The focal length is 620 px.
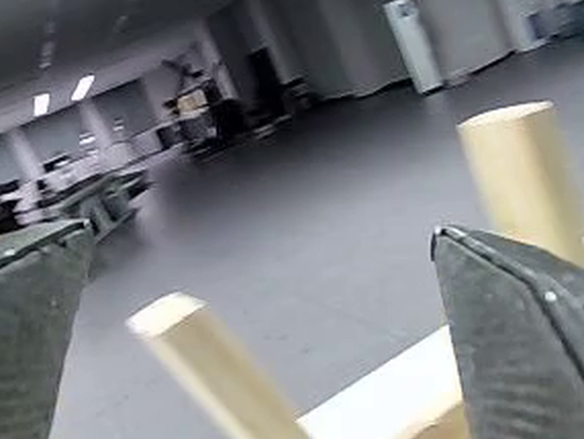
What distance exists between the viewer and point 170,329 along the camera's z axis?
20.1 cm

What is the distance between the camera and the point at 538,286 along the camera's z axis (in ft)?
0.24

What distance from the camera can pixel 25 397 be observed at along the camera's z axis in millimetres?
78

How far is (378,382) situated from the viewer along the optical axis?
486 millimetres

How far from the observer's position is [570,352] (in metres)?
0.07

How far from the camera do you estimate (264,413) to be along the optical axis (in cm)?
20.2
